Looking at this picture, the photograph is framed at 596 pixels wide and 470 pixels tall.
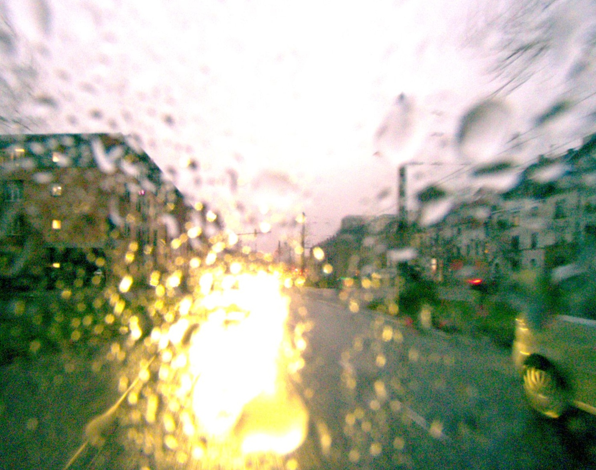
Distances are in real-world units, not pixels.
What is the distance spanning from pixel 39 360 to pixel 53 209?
1289 inches

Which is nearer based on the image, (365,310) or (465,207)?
(365,310)

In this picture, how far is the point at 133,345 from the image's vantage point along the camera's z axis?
27.2ft

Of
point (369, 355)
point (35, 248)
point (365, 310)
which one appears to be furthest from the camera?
point (35, 248)

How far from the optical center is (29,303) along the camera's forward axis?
16383 mm

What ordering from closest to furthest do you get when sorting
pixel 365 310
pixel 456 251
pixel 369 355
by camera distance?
pixel 369 355
pixel 365 310
pixel 456 251

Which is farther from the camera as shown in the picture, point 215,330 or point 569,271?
point 569,271

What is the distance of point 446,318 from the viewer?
12.7m

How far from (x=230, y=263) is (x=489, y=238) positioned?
64.7m

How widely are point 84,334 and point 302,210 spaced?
33598mm

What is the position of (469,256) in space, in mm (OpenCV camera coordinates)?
(29204, 4230, 75324)

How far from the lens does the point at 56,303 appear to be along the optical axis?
665 inches

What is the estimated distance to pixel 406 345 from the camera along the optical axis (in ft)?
30.0

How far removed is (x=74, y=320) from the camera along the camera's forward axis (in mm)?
9993

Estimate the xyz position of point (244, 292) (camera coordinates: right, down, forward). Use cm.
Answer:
(-205, 209, 1387)

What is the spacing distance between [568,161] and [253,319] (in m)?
61.6

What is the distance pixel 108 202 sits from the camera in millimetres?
33729

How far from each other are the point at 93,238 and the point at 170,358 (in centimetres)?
3083

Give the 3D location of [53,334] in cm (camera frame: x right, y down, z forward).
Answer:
(-548, 220, 774)

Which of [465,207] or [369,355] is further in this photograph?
[465,207]

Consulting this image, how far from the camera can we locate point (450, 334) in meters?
9.97

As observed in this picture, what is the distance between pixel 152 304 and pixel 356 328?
28.6 ft

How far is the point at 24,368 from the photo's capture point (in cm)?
566
